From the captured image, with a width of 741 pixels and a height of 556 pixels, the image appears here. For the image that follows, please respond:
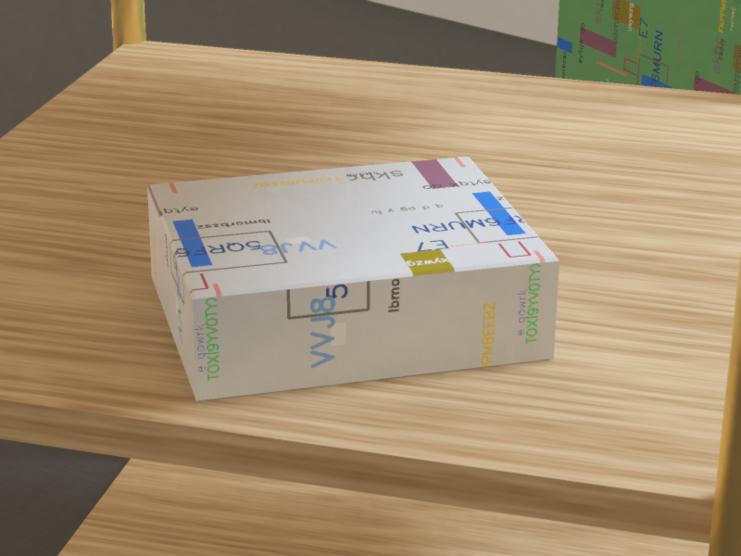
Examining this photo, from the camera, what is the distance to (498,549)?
0.704 m

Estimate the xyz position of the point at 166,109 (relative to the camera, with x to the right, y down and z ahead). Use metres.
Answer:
(-0.073, -0.060, 0.632)

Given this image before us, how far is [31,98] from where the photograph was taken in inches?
151.11

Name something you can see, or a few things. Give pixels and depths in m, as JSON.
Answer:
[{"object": "box", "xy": [347, 276], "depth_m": 0.434}]

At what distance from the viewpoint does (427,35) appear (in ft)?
14.056

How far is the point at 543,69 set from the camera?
405.1 centimetres

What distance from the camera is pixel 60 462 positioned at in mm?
783

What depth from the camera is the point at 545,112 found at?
0.632 m

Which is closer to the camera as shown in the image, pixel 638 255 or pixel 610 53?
pixel 638 255

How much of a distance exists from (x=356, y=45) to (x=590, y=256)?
372.8 cm

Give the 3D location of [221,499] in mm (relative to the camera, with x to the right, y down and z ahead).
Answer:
(-62, 93, 736)

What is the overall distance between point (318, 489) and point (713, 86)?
0.260 meters

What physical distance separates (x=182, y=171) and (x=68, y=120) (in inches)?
2.58

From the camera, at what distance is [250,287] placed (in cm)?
42.8

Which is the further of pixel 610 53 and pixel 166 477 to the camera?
pixel 610 53

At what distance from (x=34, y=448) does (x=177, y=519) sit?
0.346 ft

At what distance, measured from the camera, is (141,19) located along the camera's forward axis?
70.0 cm
